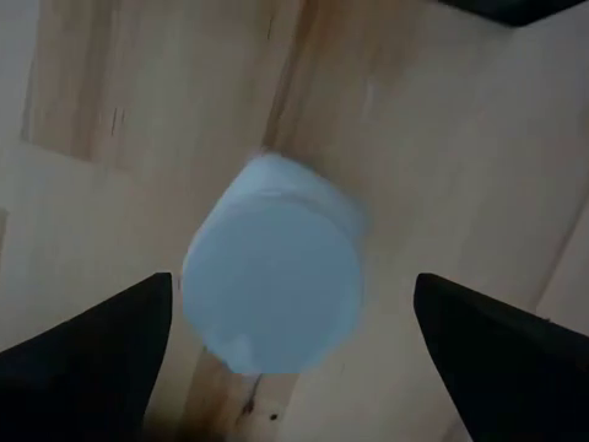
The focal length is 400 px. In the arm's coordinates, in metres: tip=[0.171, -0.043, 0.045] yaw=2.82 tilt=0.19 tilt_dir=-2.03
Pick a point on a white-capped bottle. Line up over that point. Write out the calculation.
White-capped bottle: at (270, 292)
Going straight down, the gripper lands at: (300, 293)
Offset right in the picture: about -0.009 m
Offset up in the picture: about 0.009 m
Picture right, in the arm's axes = (cos(yaw), sin(yaw)) = (cos(2.82), sin(2.82)) = (-0.949, 0.316)
Picture up, in the arm's axes = (-sin(yaw), cos(yaw)) = (-0.316, -0.949)
Move = offset right * picture right + offset up * picture up = -0.009 * (-0.949, 0.316) + 0.009 * (-0.316, -0.949) = (0.006, -0.011) m
Target = tip + move = (0.171, -0.043) + (0.006, -0.011) = (0.177, -0.054) m
Distance to move = sqrt(0.006^2 + (-0.011)^2) = 0.013 m
Lined up to begin with (within 0.02 m)? 0.013 < 0.02, so yes
